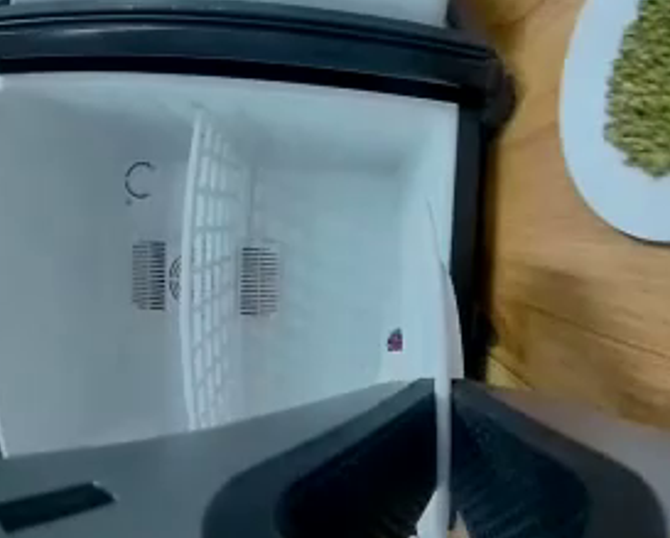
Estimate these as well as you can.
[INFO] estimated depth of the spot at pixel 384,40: 9.0in
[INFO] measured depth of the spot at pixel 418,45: 9.0in
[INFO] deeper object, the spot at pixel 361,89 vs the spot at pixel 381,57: the spot at pixel 361,89
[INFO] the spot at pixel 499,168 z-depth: 11.4in
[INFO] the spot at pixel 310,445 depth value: 3.0in
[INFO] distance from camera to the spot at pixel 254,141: 16.3in
